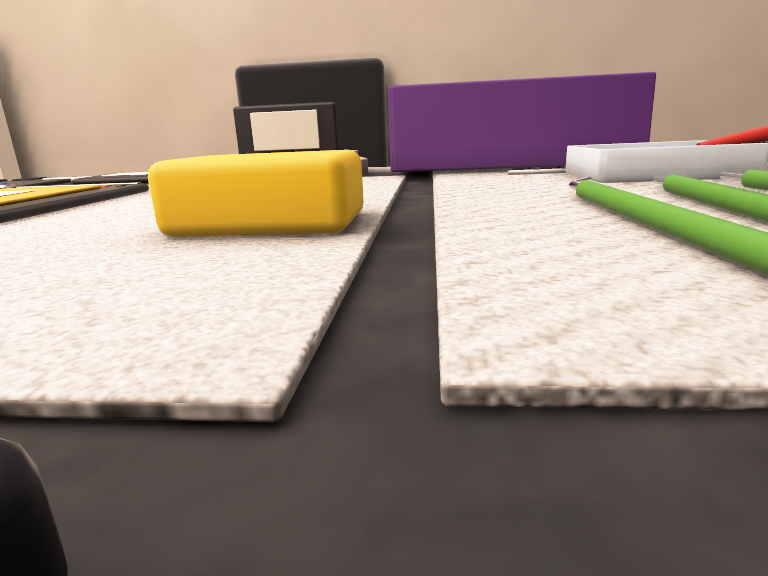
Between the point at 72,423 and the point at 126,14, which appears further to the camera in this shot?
the point at 126,14

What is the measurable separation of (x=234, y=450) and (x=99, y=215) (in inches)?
16.13

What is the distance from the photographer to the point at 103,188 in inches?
22.83

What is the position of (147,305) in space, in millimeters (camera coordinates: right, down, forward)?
(-94, 7, 191)

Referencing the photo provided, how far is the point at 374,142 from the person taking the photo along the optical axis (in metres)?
1.599

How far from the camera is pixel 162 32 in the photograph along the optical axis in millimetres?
1628

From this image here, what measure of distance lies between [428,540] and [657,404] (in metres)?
0.071

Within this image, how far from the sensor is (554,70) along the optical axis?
1.554 m

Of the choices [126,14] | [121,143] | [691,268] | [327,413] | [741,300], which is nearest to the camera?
[327,413]

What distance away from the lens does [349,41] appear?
1.583 m

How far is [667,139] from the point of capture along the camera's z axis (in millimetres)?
1586

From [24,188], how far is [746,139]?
0.807 m

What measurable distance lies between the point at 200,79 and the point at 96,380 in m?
1.794

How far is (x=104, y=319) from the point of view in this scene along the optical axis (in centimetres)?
17.8

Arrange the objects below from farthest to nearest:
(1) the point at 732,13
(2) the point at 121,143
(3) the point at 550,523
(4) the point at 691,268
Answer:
(2) the point at 121,143, (1) the point at 732,13, (4) the point at 691,268, (3) the point at 550,523

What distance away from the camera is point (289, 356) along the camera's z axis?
0.141m

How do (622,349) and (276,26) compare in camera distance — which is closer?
(622,349)

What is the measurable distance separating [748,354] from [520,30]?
1663 millimetres

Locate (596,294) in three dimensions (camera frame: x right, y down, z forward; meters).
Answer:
(0.080, 0.002, 0.181)

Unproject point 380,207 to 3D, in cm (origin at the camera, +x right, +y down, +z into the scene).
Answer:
(-0.3, -6.9, 41.3)

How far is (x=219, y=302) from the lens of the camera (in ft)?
0.625

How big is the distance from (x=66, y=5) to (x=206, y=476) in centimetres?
210.0

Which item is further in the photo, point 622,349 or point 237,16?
point 237,16
